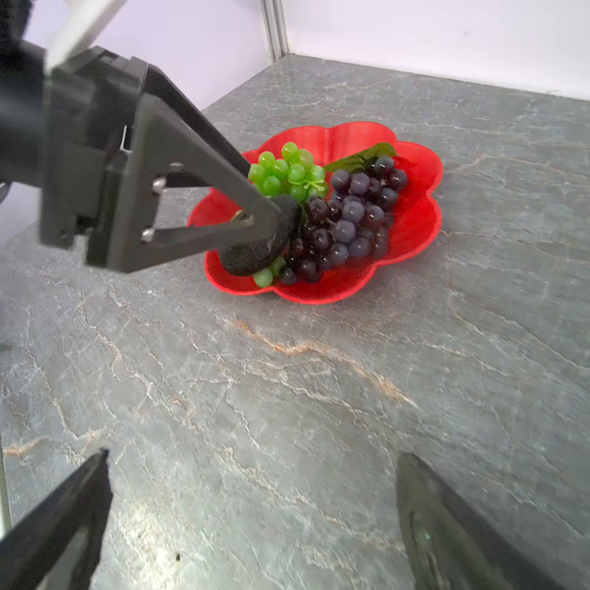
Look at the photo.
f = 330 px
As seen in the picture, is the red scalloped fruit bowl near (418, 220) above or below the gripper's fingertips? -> Above
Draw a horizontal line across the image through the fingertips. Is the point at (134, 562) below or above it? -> Below
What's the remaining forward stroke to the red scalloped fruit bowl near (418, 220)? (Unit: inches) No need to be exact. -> Approx. 9 inches
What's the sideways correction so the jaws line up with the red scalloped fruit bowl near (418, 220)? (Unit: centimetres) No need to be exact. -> Right 15 centimetres
